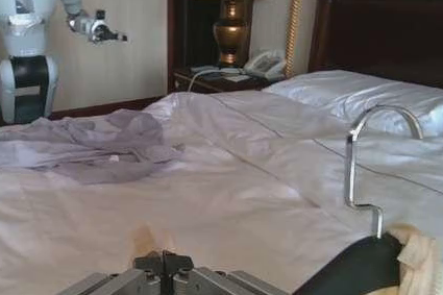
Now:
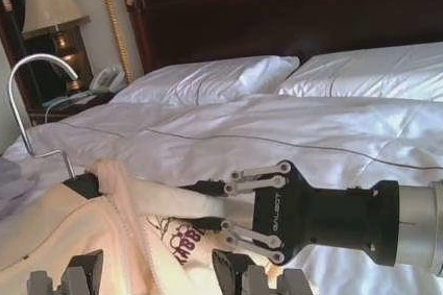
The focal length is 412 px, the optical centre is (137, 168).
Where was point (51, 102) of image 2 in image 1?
[201, 69]
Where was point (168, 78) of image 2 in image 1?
[338, 85]
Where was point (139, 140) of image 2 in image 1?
[301, 148]
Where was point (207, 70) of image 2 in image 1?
[390, 90]
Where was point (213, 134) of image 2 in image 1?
[392, 173]
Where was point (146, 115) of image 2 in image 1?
[308, 120]
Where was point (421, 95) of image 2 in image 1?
out of view
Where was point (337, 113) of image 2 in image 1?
out of view
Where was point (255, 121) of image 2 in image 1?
out of view
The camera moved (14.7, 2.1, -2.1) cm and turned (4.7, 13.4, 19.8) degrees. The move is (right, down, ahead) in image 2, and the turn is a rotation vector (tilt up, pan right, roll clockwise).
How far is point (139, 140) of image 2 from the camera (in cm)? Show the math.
Same point in image 1: (301, 148)
Lens distortion: small
Without the rotation = (301, 148) rotated by (-4.7, -13.4, -19.8) degrees = (189, 146)
Shift in x = 189 - 139 = 50 px
Pixels from centre = 189 - 137 = 52 px
Depth = (focal length × move right - pixels from centre × move ahead) / shift = (412 × 14.7 - 52 × (-2.1)) / 50 = (6056.4 - (-109.2)) / 50 = 6165.6 / 50 = 123.3 cm
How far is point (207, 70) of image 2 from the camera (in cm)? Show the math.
Same point in image 1: (390, 90)
Lens distortion: small
Without the rotation = (390, 90) rotated by (-4.7, -13.4, -19.8) degrees = (241, 73)
Shift in x = 241 - 207 = 34 px
Pixels from centre = 241 - 137 = 104 px
Depth = (focal length × move right - pixels from centre × move ahead) / shift = (412 × 14.7 - 104 × (-2.1)) / 34 = (6056.4 - (-218.4)) / 34 = 6274.8 / 34 = 184.6 cm
